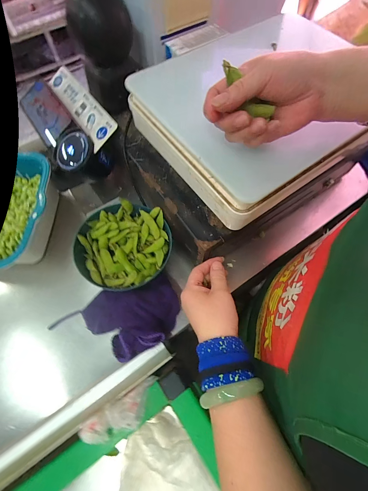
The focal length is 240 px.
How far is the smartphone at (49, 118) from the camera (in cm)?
46.7
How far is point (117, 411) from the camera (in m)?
0.343
